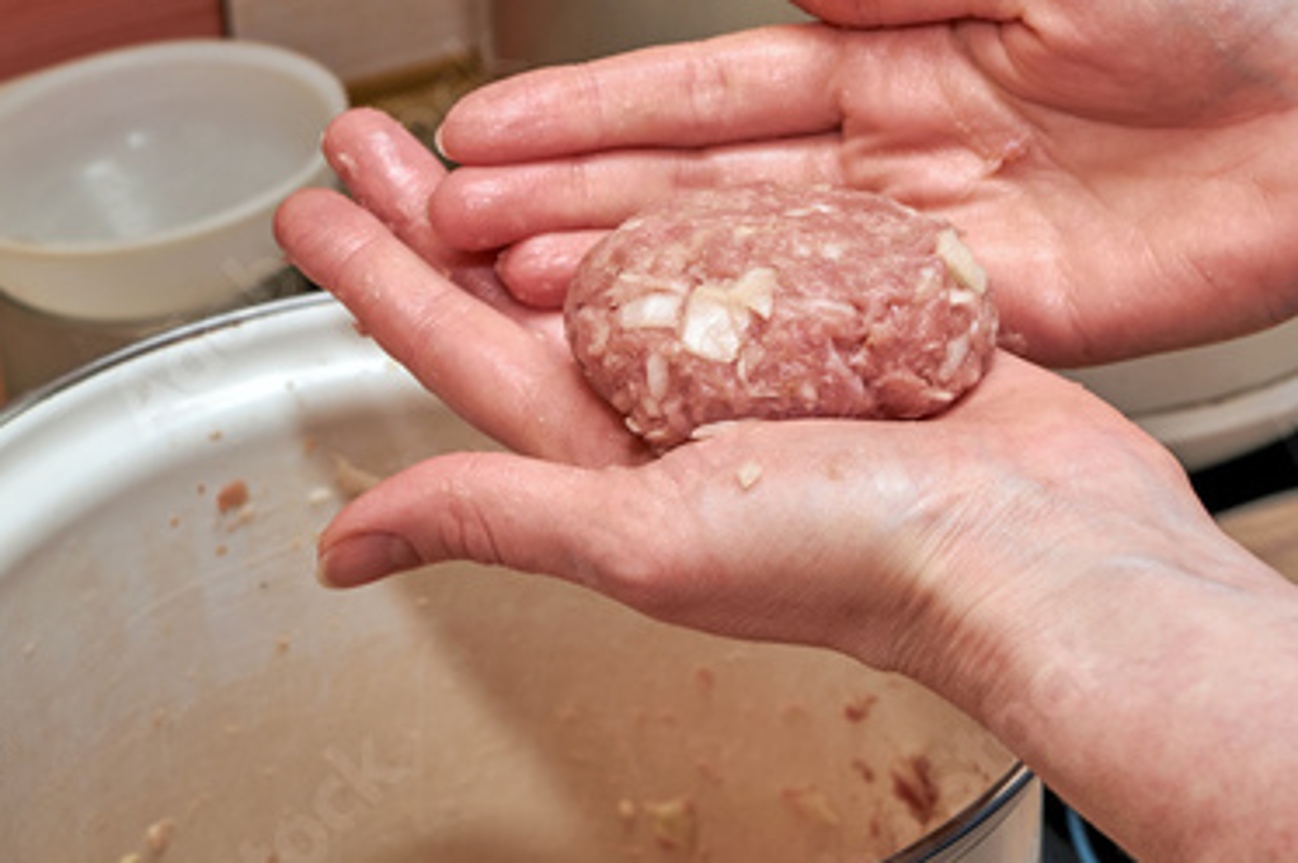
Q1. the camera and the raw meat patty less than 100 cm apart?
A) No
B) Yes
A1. B

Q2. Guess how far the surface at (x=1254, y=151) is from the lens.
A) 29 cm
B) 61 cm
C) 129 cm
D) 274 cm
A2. B

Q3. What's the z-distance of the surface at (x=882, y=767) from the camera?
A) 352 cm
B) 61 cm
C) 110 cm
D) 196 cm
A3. B

